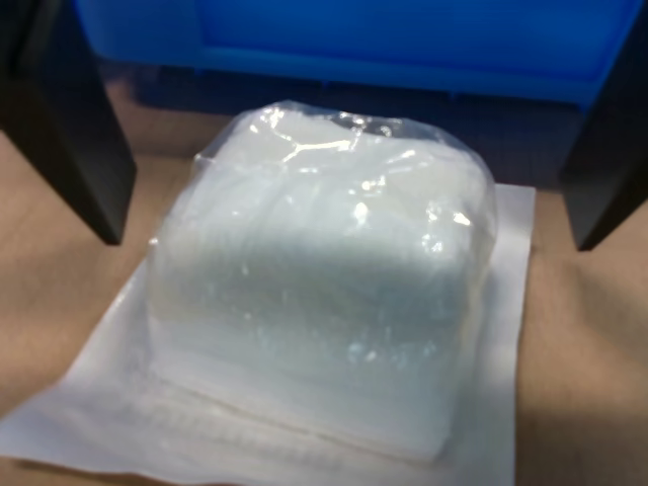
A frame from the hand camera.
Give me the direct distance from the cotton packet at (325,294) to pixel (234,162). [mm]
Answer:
29
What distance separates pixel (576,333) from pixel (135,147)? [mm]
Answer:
107
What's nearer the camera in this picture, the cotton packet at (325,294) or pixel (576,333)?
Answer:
cotton packet at (325,294)
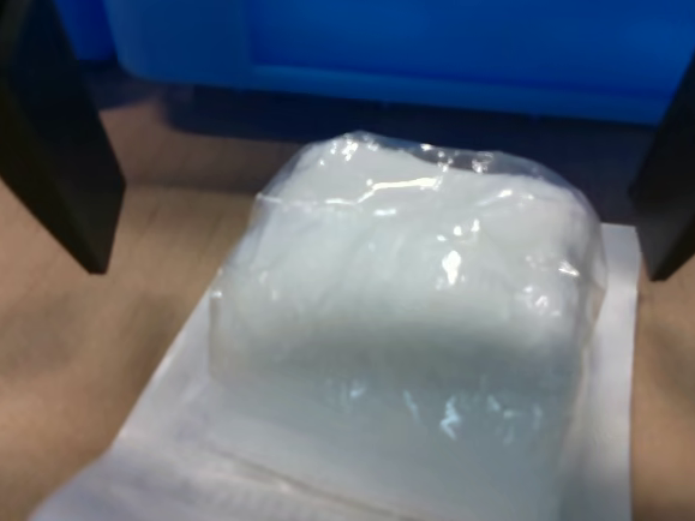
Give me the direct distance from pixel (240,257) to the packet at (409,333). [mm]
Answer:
26
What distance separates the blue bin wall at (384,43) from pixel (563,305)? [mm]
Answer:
71
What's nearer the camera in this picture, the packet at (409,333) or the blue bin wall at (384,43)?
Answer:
packet
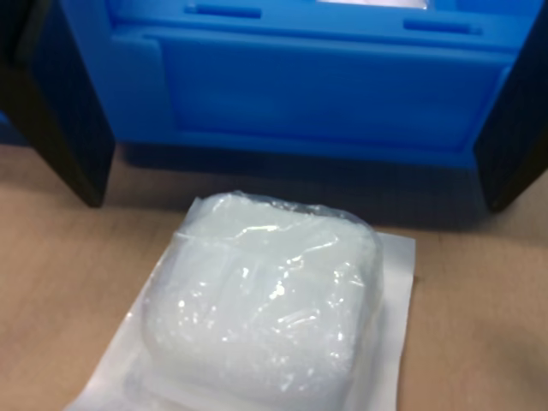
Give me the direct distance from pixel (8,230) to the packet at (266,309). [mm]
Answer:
96
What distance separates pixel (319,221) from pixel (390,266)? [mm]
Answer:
33
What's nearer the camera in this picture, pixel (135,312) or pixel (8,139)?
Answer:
pixel (135,312)
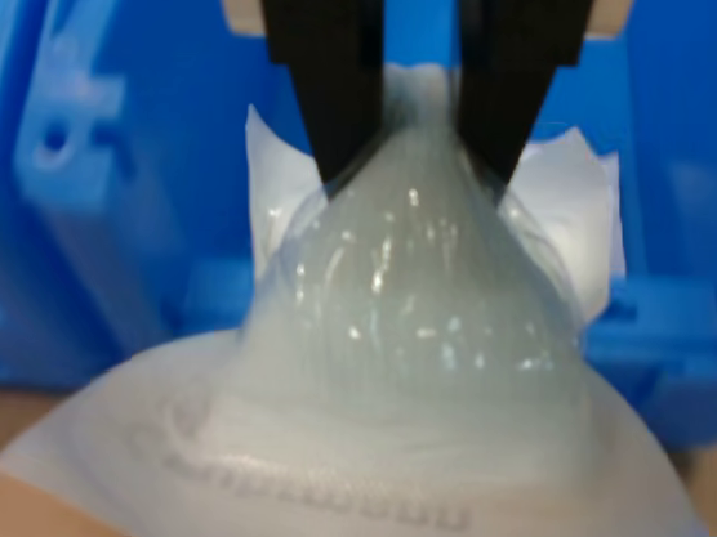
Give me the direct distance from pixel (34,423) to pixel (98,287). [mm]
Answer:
87
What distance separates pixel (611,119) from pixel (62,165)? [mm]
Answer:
200
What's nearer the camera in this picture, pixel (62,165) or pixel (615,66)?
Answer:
pixel (62,165)
